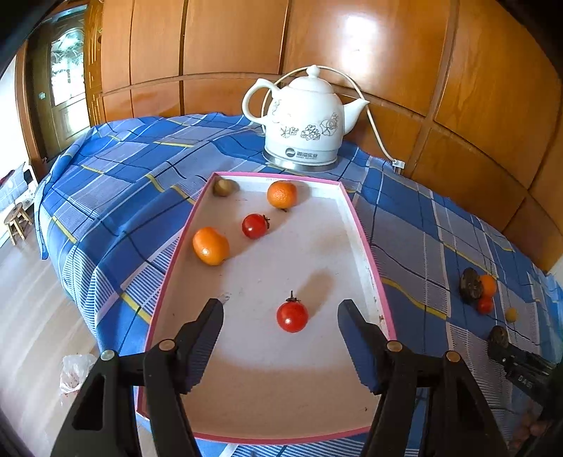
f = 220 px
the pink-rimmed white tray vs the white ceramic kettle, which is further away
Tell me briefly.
Farther: the white ceramic kettle
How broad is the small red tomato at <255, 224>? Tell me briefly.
Probably around 30 millimeters.
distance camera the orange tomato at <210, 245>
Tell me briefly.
195 millimeters, roughly.
